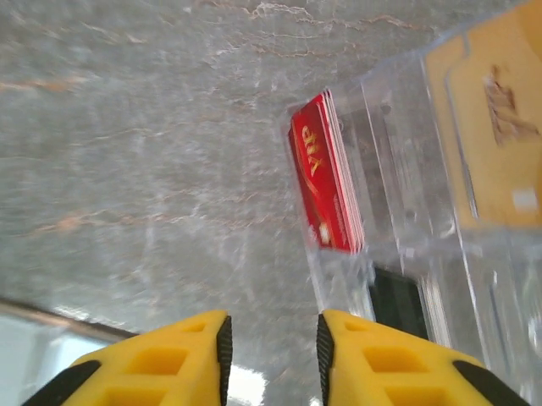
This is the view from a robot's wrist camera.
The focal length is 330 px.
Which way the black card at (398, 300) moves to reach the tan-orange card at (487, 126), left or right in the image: right.
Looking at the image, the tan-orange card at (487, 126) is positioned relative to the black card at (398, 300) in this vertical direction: up.
